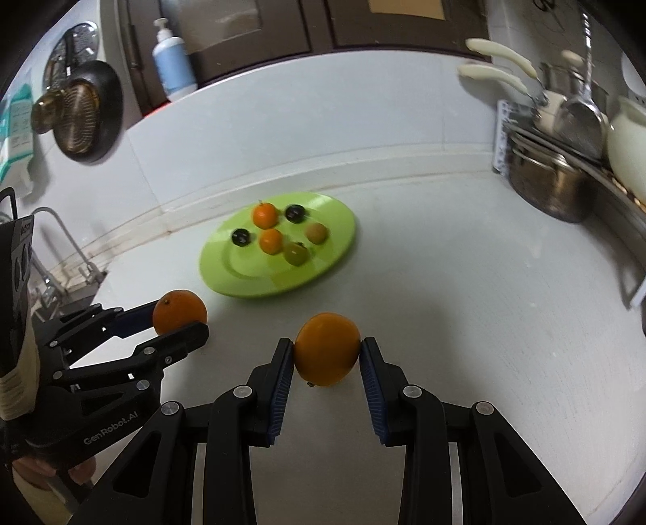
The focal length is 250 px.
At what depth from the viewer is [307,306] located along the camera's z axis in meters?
0.251

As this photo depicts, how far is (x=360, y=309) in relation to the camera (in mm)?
236

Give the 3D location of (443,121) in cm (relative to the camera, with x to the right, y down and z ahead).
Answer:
(21.6, -28.7, 35.6)

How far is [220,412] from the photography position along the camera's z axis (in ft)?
0.211

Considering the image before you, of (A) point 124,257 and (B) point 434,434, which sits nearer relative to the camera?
(B) point 434,434

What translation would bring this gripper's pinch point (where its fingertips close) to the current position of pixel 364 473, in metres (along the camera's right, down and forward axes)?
(0.025, 0.102, 0.004)

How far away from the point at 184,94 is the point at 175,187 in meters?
0.183

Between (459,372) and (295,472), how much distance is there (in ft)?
0.495

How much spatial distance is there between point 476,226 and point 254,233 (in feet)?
1.057

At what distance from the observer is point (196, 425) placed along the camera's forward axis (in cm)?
6.2

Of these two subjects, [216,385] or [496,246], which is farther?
[496,246]

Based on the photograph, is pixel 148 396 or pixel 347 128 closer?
pixel 148 396

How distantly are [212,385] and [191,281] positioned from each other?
0.170 metres

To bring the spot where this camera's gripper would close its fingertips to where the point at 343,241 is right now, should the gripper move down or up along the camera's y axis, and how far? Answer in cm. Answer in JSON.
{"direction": "up", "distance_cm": 7.7}

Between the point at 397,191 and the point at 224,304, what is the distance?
12.39 inches

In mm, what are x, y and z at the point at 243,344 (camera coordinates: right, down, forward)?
(-82, 66, 229)

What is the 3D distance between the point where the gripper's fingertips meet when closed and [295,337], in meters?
0.104

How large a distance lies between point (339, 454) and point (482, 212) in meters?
0.364

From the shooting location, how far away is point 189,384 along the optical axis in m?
0.202

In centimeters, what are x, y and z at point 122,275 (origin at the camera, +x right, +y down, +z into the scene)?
(-41.4, -0.3, 37.8)

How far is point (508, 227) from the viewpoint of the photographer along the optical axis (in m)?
0.283

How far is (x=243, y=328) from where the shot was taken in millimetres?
243

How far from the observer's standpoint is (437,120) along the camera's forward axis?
356 millimetres

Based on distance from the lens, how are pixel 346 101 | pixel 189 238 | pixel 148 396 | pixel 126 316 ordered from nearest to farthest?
pixel 148 396, pixel 126 316, pixel 346 101, pixel 189 238

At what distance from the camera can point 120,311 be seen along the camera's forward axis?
0.440 feet

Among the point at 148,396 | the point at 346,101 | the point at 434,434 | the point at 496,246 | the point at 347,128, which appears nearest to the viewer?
the point at 434,434

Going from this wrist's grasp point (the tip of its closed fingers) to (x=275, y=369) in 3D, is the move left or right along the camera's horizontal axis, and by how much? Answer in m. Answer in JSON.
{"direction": "left", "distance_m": 0.021}
